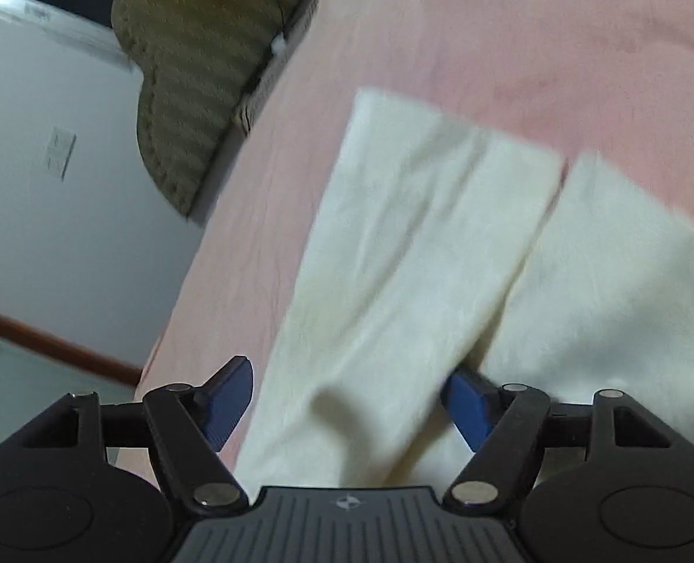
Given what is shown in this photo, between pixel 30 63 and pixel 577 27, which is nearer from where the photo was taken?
pixel 577 27

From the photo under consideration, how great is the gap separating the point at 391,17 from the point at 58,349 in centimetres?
179.1

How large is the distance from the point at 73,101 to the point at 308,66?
116.6 centimetres

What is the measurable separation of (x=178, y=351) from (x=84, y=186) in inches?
42.89

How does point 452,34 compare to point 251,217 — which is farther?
point 251,217

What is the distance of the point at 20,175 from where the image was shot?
122.2 cm

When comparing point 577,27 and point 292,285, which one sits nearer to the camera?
point 577,27

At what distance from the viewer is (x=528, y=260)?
0.134 meters

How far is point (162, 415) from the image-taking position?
0.081 meters

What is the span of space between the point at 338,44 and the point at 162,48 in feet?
3.341

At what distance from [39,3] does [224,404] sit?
5.374 feet

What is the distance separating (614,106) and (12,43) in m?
1.693

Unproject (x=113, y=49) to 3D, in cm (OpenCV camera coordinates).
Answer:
(-76.0, -74.1, 112.8)

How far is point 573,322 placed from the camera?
111 mm

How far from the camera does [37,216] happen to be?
130.6cm

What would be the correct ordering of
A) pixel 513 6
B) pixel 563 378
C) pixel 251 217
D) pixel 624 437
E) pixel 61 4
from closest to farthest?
pixel 624 437 < pixel 563 378 < pixel 513 6 < pixel 251 217 < pixel 61 4

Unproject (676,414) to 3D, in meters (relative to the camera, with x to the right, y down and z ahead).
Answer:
(0.077, 0.032, 0.079)

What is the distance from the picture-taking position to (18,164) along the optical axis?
1201mm

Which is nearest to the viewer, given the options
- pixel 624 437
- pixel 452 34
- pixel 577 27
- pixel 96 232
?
pixel 624 437

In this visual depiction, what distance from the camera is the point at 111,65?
1.151 metres

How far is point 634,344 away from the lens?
0.314ft

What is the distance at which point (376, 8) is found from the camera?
1.139 ft

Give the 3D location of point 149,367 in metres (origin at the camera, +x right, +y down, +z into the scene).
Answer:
(-0.383, 0.170, 0.782)
